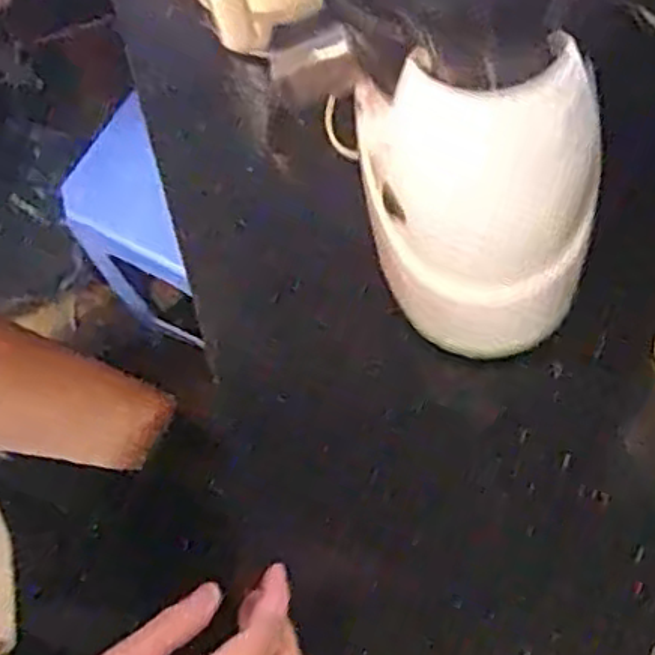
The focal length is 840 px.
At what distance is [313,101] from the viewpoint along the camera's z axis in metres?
0.737

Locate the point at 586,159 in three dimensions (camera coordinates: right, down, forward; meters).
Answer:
(0.138, -0.088, 0.432)

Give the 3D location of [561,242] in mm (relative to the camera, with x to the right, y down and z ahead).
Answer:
(131, -47, 458)

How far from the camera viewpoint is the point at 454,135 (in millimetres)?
465

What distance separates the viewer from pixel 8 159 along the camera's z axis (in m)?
1.402

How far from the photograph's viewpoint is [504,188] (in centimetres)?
46.2

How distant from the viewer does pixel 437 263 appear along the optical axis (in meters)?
0.492

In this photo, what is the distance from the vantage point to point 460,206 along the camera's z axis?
1.564ft

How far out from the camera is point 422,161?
0.477 m

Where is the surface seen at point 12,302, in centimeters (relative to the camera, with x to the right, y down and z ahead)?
(-47.5, -3.7, 137.9)

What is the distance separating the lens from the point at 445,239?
1.595 ft

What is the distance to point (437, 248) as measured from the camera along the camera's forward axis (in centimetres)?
48.9
